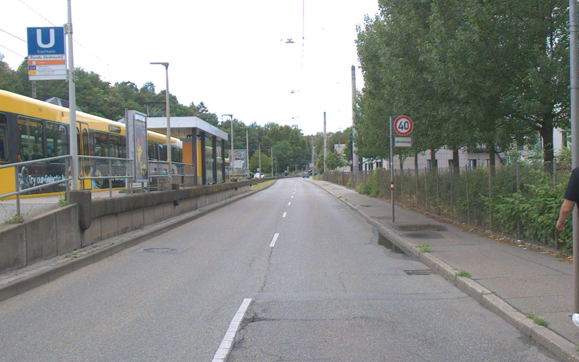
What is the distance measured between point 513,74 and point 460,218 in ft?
15.0

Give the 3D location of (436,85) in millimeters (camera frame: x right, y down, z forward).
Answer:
(3692, -2292, 15434)

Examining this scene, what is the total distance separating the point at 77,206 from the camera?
12.2 m

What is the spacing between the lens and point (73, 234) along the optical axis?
39.3 ft

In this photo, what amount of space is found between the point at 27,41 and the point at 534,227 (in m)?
10.7

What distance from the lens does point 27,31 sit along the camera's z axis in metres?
12.5

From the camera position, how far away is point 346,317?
7.07 metres

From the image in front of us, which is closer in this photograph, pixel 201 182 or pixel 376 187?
pixel 201 182

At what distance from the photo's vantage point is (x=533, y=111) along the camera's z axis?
47.5ft

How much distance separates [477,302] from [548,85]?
7.57 m

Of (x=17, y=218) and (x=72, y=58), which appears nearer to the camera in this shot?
(x=17, y=218)

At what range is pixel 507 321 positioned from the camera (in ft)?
22.0

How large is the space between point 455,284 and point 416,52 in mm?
9747

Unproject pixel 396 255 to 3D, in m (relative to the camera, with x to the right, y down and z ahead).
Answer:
(2.20, 1.45, 12.67)

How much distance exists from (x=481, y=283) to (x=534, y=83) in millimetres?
7086

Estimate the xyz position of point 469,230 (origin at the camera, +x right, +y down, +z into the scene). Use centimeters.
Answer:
(471, 124, 1613)

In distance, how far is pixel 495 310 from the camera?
7340 millimetres

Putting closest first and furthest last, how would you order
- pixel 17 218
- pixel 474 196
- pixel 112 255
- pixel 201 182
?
1. pixel 17 218
2. pixel 112 255
3. pixel 474 196
4. pixel 201 182

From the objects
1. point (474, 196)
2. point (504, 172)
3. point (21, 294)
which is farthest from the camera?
point (474, 196)

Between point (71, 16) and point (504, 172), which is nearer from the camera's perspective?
point (71, 16)

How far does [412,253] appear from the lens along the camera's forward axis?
13.1 meters

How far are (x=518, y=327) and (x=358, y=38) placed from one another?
19.7 meters

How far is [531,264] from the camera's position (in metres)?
9.89
